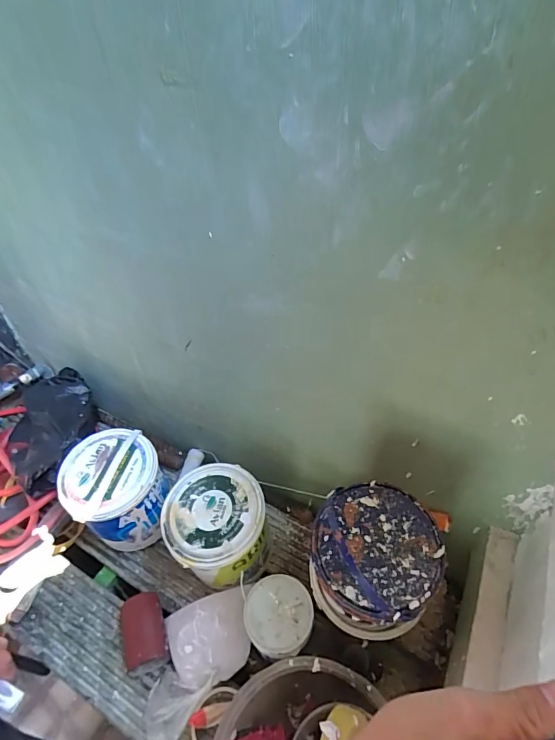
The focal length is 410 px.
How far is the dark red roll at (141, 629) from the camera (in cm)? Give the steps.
Opposite edges: (137, 593), (147, 671)
Actual size ≈ 14.1 cm
Size in the image = √((147 − 137)² + (671 − 593)²) = 79 px
Distance from the camera = focal length × actual size / size in the image = 410 × 14.1 / 79 = 73.2 cm
